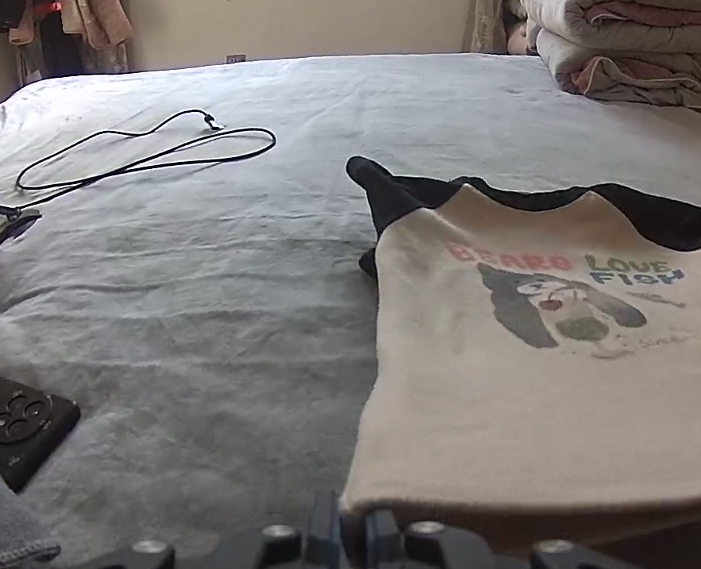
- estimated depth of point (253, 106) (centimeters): 100.8
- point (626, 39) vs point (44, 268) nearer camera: point (44, 268)
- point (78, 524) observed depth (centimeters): 24.7
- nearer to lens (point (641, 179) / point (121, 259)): point (121, 259)
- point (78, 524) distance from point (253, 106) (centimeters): 87.3
